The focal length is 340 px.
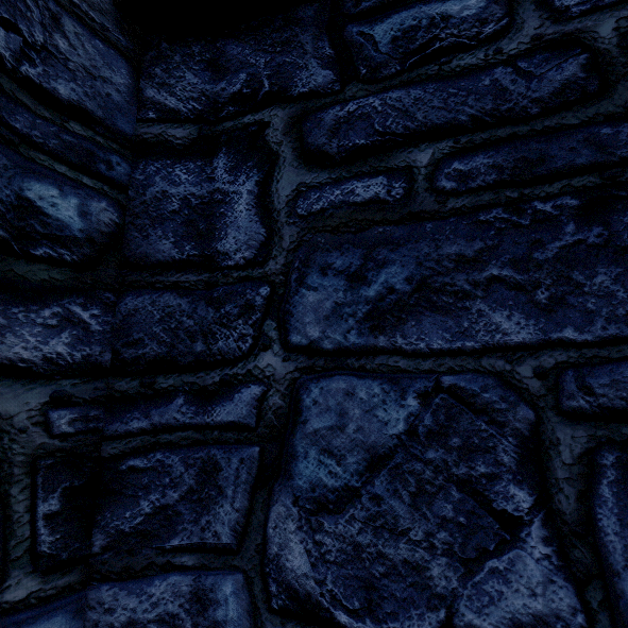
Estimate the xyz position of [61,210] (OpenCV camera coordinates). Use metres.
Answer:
(-0.82, -0.33, 1.08)

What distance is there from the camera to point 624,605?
2.56ft

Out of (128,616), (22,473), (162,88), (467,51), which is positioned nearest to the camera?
(22,473)

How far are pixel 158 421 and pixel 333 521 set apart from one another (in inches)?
24.1

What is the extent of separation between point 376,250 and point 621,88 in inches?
34.4

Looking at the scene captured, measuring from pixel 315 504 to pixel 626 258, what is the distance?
109 centimetres

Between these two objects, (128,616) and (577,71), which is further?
(577,71)

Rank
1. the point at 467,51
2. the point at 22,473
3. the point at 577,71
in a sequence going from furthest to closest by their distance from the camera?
the point at 467,51, the point at 577,71, the point at 22,473

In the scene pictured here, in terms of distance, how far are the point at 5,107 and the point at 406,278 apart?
51.2 inches

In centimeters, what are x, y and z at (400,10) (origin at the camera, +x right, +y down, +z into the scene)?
(34, -119, 130)

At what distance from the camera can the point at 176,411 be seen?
1.11 meters

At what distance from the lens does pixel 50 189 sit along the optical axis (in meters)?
1.06

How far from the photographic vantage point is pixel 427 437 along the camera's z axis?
37.3 inches

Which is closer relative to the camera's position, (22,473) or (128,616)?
(22,473)

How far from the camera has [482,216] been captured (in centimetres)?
105

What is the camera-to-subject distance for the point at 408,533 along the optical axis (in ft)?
2.98

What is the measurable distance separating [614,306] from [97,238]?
5.17ft

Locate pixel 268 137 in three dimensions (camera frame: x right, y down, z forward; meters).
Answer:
(-0.18, -0.69, 1.32)

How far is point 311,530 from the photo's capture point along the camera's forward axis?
966mm

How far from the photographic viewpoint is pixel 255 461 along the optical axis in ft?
3.43

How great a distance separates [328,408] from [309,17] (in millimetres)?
1586

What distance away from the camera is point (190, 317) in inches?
46.9
